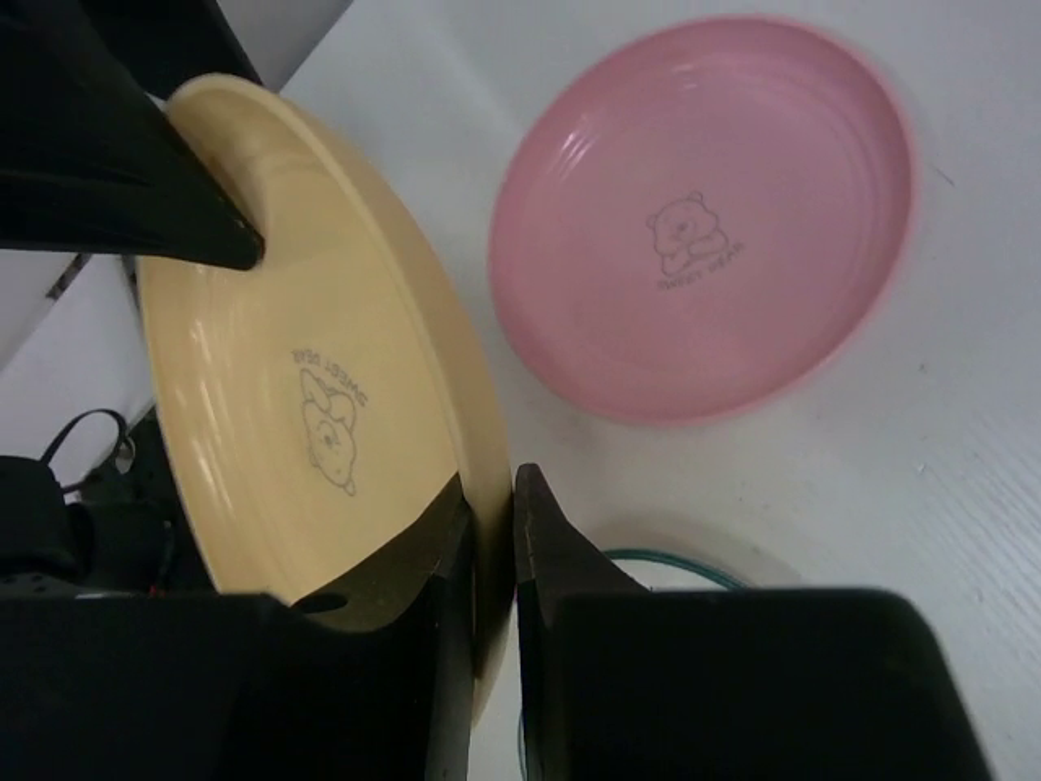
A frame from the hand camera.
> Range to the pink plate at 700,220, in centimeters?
Estimated at 30.4 centimetres.
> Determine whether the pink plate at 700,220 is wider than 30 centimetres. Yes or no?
No.
